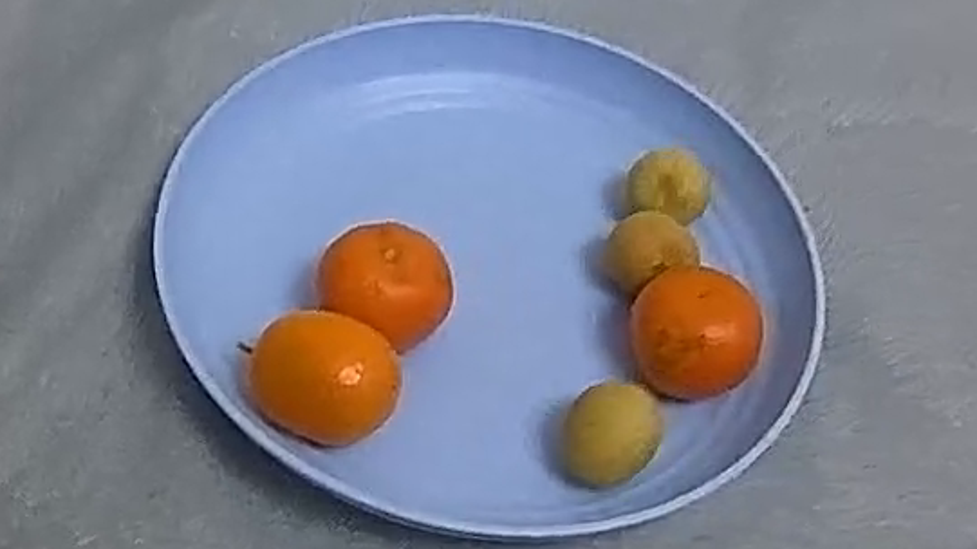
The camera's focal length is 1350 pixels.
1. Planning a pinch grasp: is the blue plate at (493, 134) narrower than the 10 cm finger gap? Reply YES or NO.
NO
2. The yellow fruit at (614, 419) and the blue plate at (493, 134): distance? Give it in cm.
12.1 cm
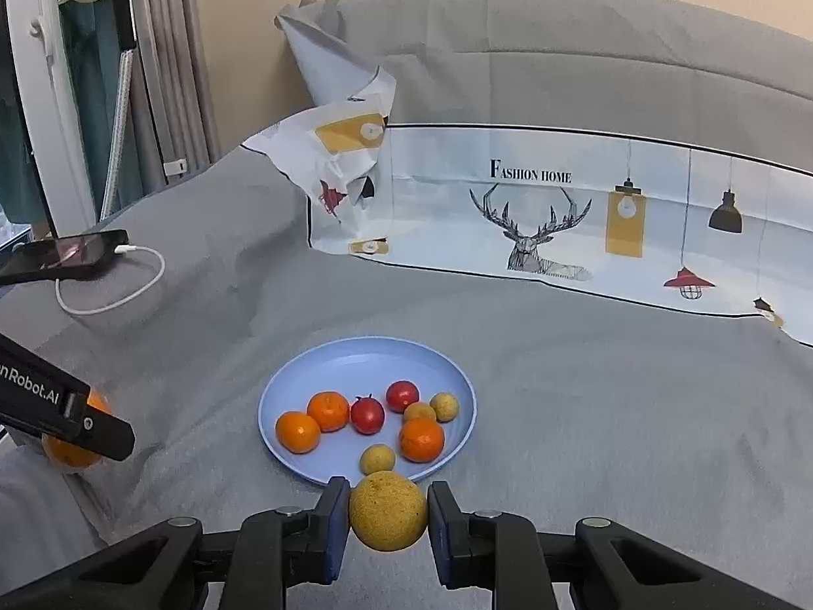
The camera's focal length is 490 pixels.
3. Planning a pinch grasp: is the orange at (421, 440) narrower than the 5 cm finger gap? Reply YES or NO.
YES
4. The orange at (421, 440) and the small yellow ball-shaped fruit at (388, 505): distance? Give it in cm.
27.6 cm
